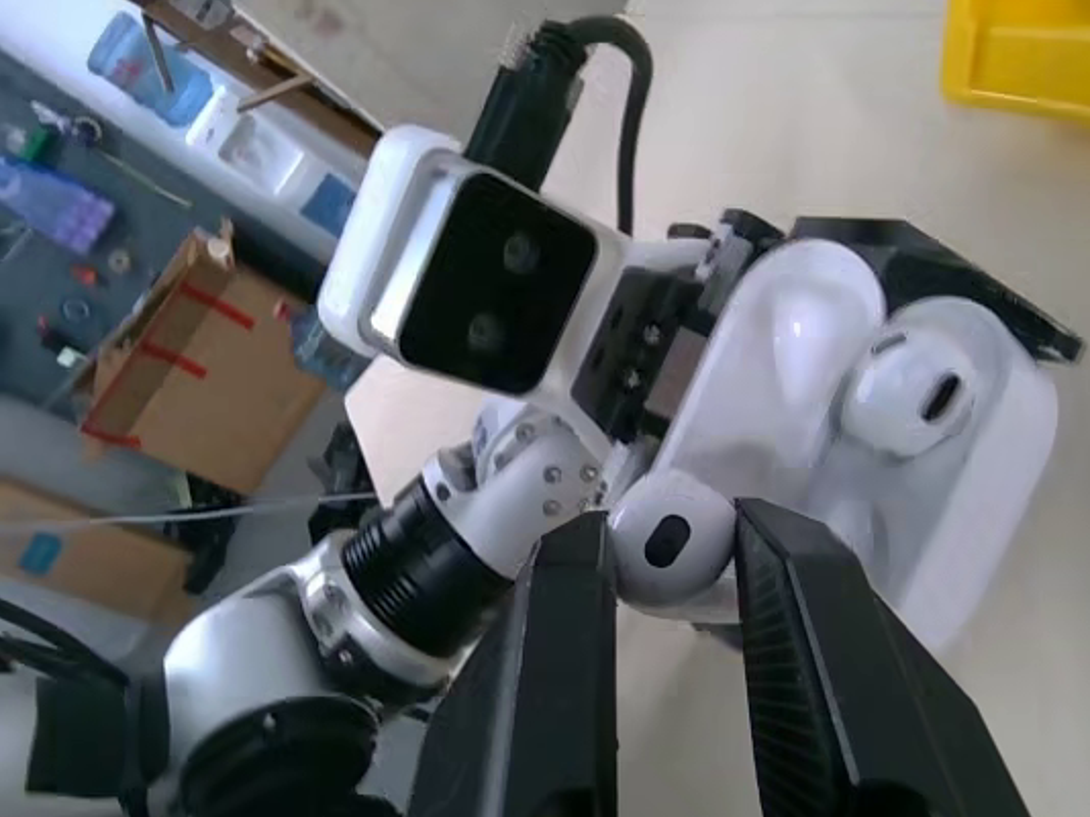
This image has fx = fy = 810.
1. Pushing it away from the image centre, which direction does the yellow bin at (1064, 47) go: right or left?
Right.
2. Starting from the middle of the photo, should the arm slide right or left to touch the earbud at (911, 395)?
Right.
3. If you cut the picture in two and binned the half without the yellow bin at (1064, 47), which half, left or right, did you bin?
Left.
